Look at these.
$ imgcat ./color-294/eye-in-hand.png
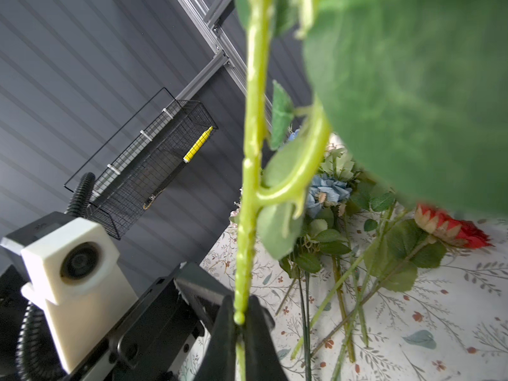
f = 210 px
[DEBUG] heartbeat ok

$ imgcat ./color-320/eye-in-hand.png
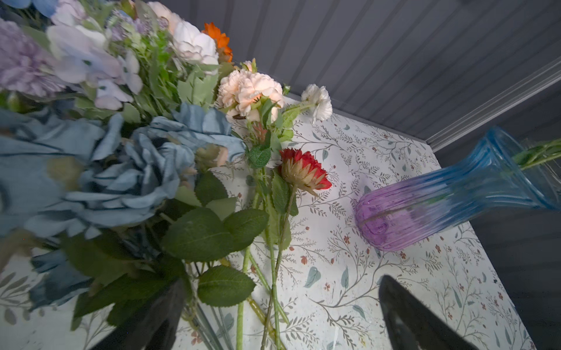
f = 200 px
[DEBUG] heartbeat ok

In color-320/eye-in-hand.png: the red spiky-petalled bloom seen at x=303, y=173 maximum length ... 8.4 cm
